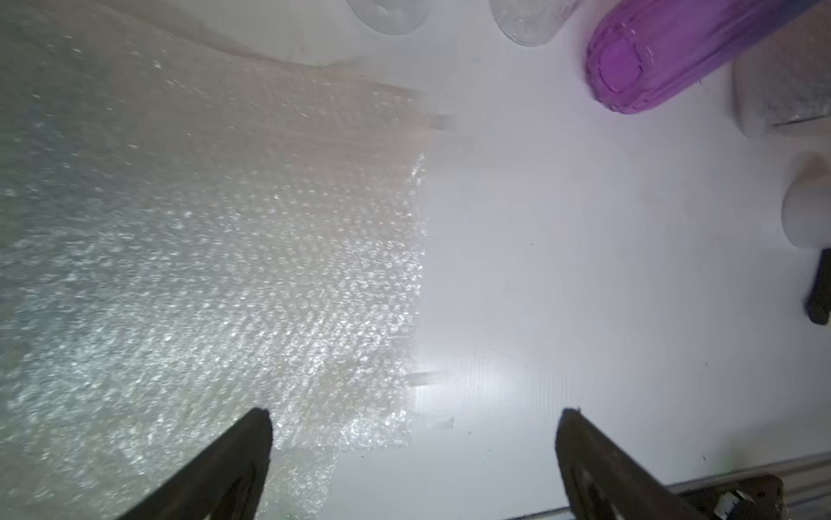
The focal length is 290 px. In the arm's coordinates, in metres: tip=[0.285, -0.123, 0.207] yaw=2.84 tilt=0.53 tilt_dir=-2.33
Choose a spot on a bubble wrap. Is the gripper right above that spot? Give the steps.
Bubble wrap: pixel (211, 230)
Going straight down, the gripper lands at: (364, 315)
Error right in the picture ≈ -0.123 m
Error up in the picture ≈ 0.072 m
Picture right, in the arm's axes = (cos(yaw), sin(yaw)) = (cos(2.84), sin(2.84)) = (-0.955, 0.297)
Picture up, in the arm's axes = (-sin(yaw), cos(yaw)) = (-0.297, -0.955)
Move = error right · picture right + error up · picture up = -0.123 · (-0.955, 0.297) + 0.072 · (-0.297, -0.955) = (0.096, -0.105) m
Goal = tip + move = (0.285, -0.123) + (0.096, -0.105) = (0.381, -0.228) m
Length of the move = √(0.096² + (-0.105)²) = 0.142 m
Lined up (within 0.02 m)? 0.142 ≥ 0.02, so no
